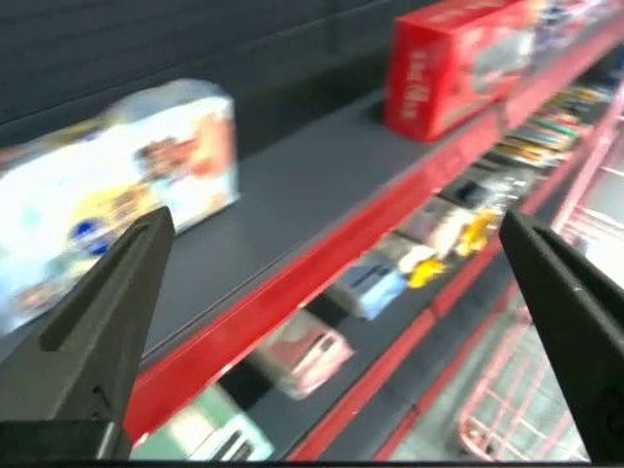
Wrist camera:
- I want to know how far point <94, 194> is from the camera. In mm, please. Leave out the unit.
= 300
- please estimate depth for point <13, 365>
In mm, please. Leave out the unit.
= 74
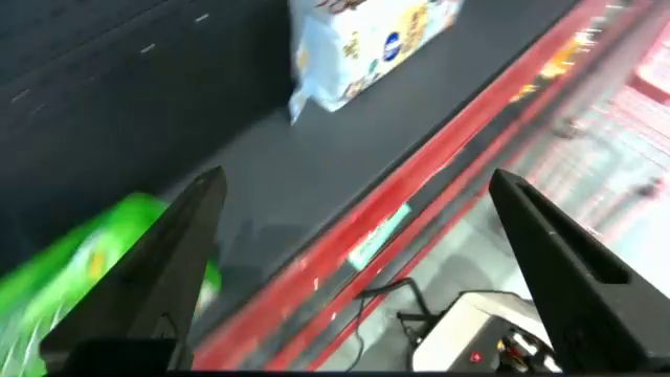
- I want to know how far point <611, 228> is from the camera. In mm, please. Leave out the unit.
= 1238
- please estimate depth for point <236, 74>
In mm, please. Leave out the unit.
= 397
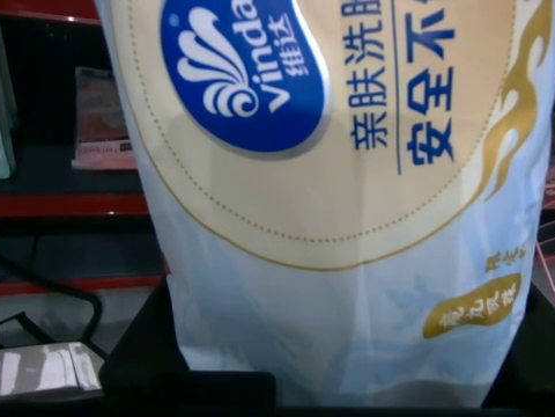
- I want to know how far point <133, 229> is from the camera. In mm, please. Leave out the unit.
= 1049
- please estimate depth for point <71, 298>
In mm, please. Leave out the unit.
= 1035
